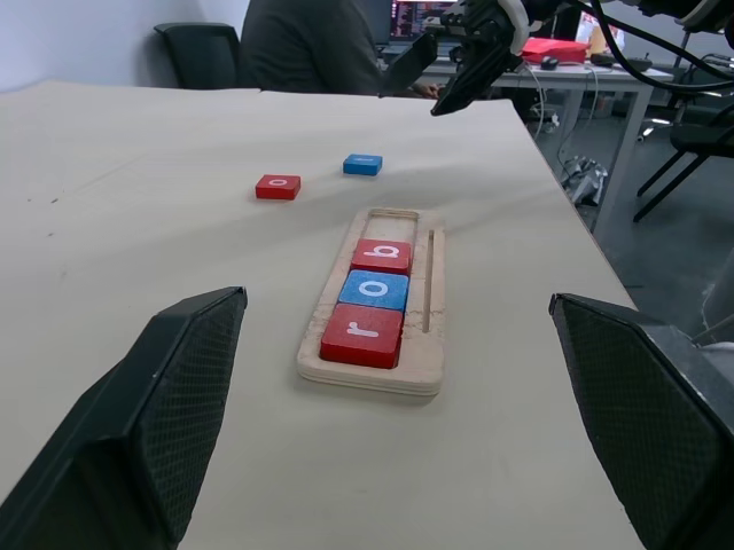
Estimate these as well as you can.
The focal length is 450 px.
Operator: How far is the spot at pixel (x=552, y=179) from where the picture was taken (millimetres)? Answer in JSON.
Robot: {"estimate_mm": 393}
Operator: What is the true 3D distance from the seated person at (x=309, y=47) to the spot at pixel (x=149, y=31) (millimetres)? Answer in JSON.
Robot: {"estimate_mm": 381}
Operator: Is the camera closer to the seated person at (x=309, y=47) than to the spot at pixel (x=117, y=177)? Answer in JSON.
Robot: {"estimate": false}
